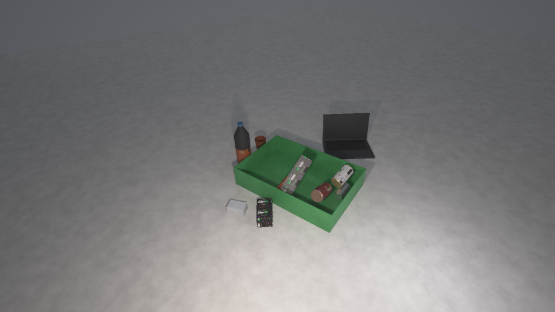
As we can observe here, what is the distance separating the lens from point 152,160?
1785mm

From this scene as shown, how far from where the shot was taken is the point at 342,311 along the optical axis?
1.014 meters

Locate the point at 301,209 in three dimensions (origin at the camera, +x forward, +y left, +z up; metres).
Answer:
(1.329, -0.118, -0.259)

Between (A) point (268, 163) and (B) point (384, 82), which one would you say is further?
(B) point (384, 82)

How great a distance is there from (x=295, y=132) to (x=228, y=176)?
634 millimetres

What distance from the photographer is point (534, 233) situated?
1263mm

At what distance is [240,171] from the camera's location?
4.880 feet

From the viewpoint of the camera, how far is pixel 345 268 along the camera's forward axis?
3.760ft

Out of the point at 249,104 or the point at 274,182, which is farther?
the point at 249,104

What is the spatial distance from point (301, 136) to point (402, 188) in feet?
2.473

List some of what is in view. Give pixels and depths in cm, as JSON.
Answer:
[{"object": "bottle", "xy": [241, 142], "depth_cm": 154.7}, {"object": "can", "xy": [342, 176], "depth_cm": 142.6}, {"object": "box", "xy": [264, 213], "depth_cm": 131.3}]

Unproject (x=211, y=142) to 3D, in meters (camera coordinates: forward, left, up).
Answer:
(1.935, 0.465, 0.098)

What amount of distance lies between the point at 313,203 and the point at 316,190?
0.444ft

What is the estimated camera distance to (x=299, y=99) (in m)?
2.438

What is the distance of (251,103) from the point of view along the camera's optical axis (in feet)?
7.916

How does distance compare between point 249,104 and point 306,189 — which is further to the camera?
point 249,104

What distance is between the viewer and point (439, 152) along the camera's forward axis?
176.9 centimetres

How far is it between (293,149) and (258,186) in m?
0.398
